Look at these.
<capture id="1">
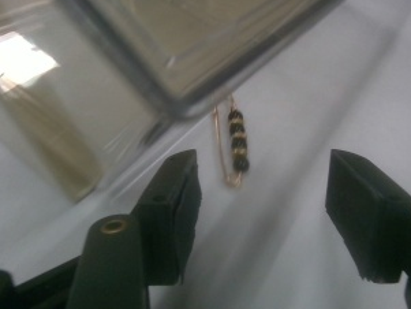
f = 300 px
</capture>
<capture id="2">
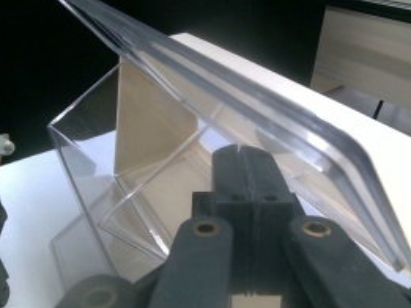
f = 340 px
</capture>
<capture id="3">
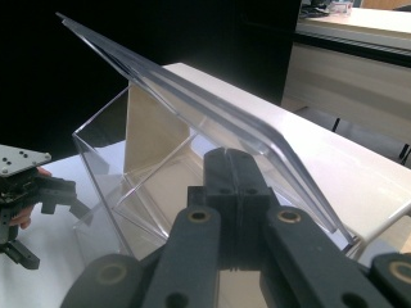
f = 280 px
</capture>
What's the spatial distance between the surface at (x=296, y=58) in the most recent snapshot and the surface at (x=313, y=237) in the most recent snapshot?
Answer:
191.4 centimeters
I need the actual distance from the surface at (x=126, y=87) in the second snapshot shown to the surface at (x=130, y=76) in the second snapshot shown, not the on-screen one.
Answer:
1.0 centimeters
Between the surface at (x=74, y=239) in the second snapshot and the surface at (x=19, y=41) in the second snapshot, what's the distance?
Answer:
81.2 centimeters
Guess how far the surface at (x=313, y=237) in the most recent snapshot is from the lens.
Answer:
6.2 centimeters
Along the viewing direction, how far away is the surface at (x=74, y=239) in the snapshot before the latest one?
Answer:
44.6 centimeters
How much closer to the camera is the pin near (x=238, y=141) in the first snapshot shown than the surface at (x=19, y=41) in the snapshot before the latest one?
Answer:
87.0 centimeters
